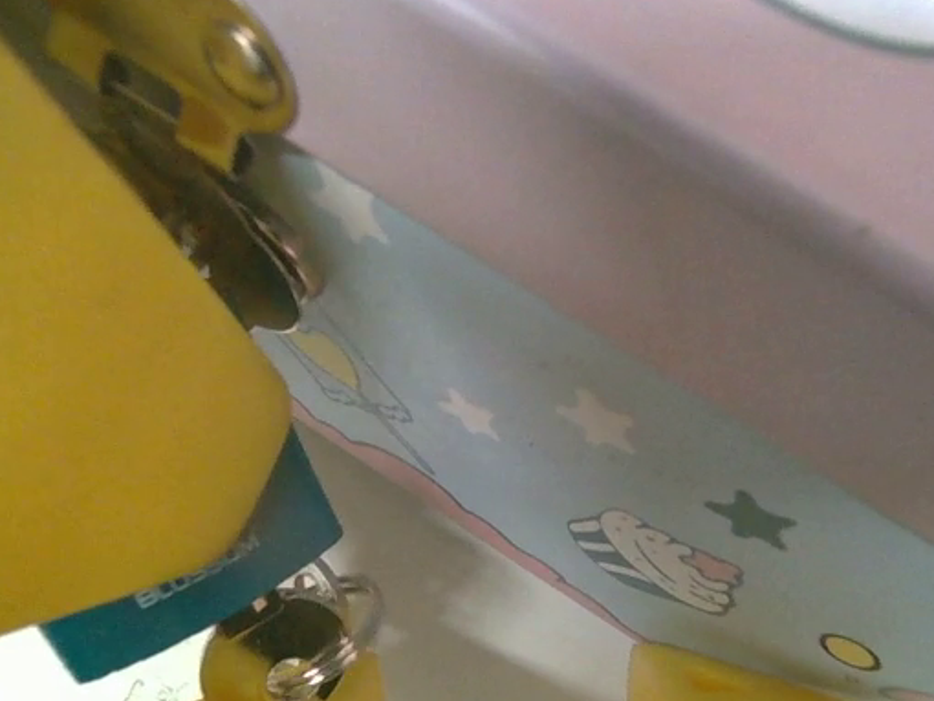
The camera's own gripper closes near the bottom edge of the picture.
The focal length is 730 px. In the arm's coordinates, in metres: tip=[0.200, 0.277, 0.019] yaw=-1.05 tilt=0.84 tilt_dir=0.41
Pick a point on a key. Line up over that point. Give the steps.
Key: at (281, 665)
Spot straight below the gripper: (497, 687)
Offset right in the image: about -0.025 m
Offset up in the image: about 0.001 m
Image right, in the arm's axes = (cos(yaw), sin(yaw)) = (cos(-1.05), sin(-1.05)) = (0.498, -0.867)
Image up, in the arm's axes = (-sin(yaw), cos(yaw)) = (0.867, 0.498)
Move = offset right * image right + offset up * image up = -0.025 * (0.498, -0.867) + 0.001 * (0.867, 0.498) = (-0.012, 0.022) m
Target = tip + move = (0.200, 0.277) + (-0.012, 0.022) = (0.188, 0.299) m
Distance to move = sqrt((-0.012)^2 + 0.022^2) = 0.025 m
Already lined up (within 0.02 m)? 0.025 >= 0.02, so no
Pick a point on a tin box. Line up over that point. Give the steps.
Tin box: at (674, 431)
Spot straight below the gripper: (497, 687)
Offset right in the image: about 0.007 m
Offset up in the image: about 0.016 m
Image right, in the arm's axes = (cos(yaw), sin(yaw)) = (cos(-1.05), sin(-1.05)) = (0.498, -0.867)
Image up, in the arm's axes = (-sin(yaw), cos(yaw)) = (0.867, 0.498)
Move = offset right * image right + offset up * image up = 0.007 * (0.498, -0.867) + 0.016 * (0.867, 0.498) = (0.017, 0.002) m
Target = tip + move = (0.200, 0.277) + (0.017, 0.002) = (0.217, 0.279) m
Distance to move = sqrt(0.017^2 + 0.002^2) = 0.017 m
Already lined up (within 0.02 m)? 0.017 < 0.02, so yes
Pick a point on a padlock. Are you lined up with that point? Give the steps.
Padlock: at (242, 678)
Spot straight below the gripper: (497, 687)
Offset right in the image: about -0.028 m
Offset up in the image: about 0.000 m
Image right, in the arm's axes = (cos(yaw), sin(yaw)) = (cos(-1.05), sin(-1.05)) = (0.498, -0.867)
Image up, in the arm's axes = (-sin(yaw), cos(yaw)) = (0.867, 0.498)
Move = offset right * image right + offset up * image up = -0.028 * (0.498, -0.867) + 0.000 * (0.867, 0.498) = (-0.014, 0.024) m
Target = tip + move = (0.200, 0.277) + (-0.014, 0.024) = (0.186, 0.301) m
Distance to move = sqrt((-0.014)^2 + 0.024^2) = 0.028 m
Lined up (within 0.02 m)? 0.028 >= 0.02, so no
